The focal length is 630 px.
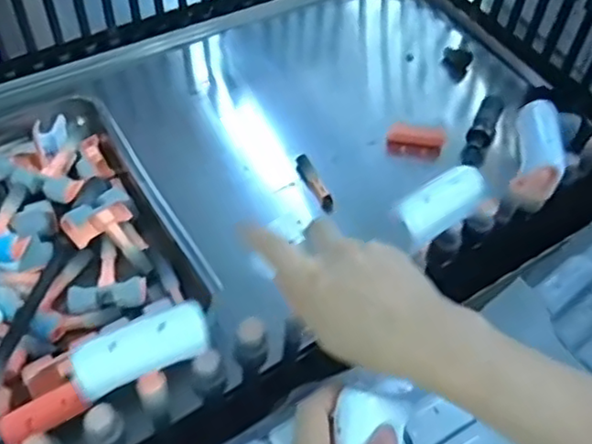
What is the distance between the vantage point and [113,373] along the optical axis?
1.194 feet

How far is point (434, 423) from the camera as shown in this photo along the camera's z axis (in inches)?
16.83

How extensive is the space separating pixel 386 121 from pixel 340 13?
23.8 cm

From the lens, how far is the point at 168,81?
3.503 feet

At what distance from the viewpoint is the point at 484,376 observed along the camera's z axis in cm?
34.1

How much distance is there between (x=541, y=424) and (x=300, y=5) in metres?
0.957

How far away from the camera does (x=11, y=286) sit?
0.670 meters

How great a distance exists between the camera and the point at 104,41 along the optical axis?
92.5cm

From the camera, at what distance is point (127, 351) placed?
0.366 metres

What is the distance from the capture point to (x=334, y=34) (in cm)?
117.5

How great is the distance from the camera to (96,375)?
36.1cm

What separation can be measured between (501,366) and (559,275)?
28.8 cm

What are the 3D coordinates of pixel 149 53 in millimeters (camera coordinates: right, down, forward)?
(-242, -283, 1040)

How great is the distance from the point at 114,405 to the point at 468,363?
9.49 inches

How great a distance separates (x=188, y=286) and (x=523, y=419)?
1.389 ft

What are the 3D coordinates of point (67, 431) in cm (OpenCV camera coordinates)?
(-15.1, 13.7, 43.3)

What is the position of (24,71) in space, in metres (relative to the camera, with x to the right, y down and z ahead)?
(-0.382, -0.215, 0.889)

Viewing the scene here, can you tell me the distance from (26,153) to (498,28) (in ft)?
2.369
